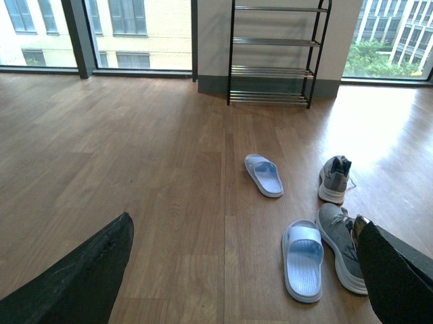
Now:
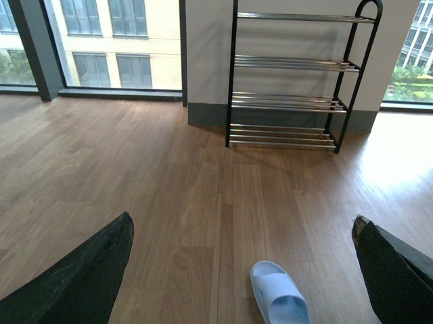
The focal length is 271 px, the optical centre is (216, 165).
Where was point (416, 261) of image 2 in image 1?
on the gripper
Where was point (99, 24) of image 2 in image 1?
[100, 23]
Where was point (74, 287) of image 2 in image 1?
on the gripper
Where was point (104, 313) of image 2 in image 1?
on the gripper
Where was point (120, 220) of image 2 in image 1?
on the gripper
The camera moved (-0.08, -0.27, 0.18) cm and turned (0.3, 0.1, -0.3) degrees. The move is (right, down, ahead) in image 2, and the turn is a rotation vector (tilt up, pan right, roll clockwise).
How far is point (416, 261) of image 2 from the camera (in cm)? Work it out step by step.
Same point in image 1: it moves with the camera, so can't triangulate
Estimated depth ≈ 7.3 cm
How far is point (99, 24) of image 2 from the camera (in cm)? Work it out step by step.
Same point in image 1: (100, 23)
Lens distortion: small
With the camera's turn undone = (100, 23) rotated by (-0.3, -0.1, 0.3) degrees = (100, 24)
Shift in x = 100 - 99 = 1 px, too small to triangulate
Estimated depth ≈ 166.3 cm
